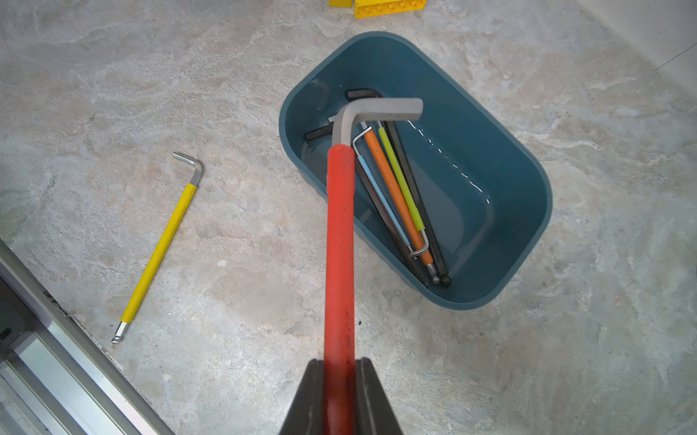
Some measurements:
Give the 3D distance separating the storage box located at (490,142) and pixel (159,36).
40.8 centimetres
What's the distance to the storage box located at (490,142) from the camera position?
25.1 centimetres
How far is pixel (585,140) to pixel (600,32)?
17.0 centimetres
